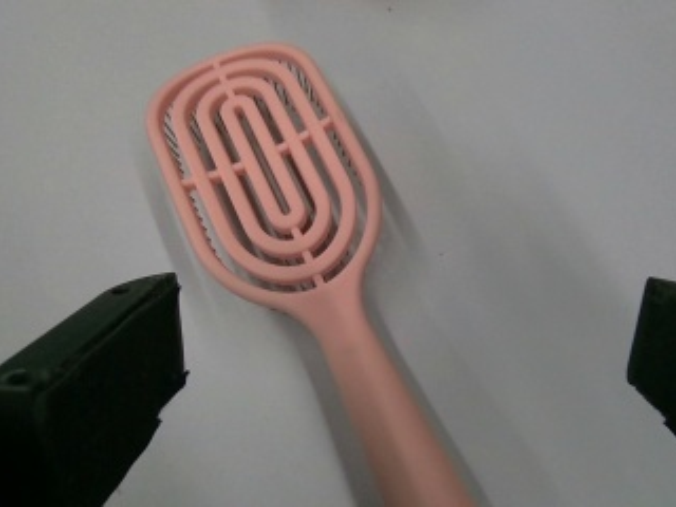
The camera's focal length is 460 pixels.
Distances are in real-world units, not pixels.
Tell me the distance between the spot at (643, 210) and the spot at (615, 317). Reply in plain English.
Approximately 57 millimetres.

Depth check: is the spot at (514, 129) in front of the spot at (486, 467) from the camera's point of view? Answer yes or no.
No

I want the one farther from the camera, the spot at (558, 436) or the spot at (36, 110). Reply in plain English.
The spot at (36, 110).

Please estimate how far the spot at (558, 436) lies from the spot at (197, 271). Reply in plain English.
Approximately 161 millimetres.

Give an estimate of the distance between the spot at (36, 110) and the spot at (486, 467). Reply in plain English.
Somewhere around 252 millimetres.

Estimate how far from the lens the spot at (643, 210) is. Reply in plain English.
211 millimetres.

